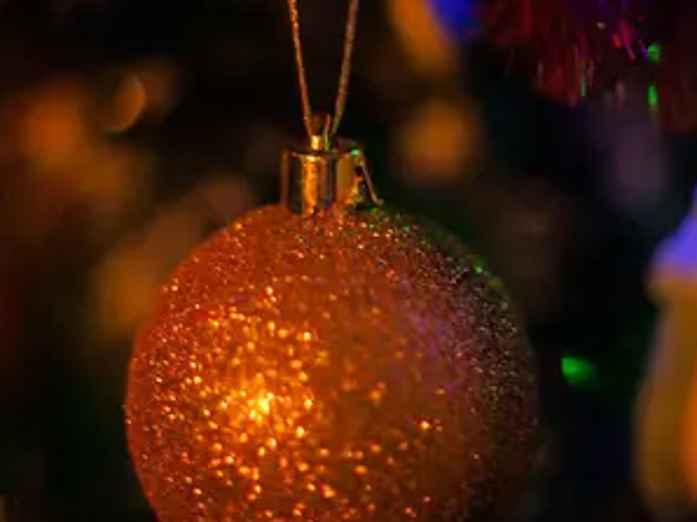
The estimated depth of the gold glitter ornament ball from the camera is 0.26m.
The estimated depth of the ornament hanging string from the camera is 0.29m.
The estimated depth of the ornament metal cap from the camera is 0.28m.
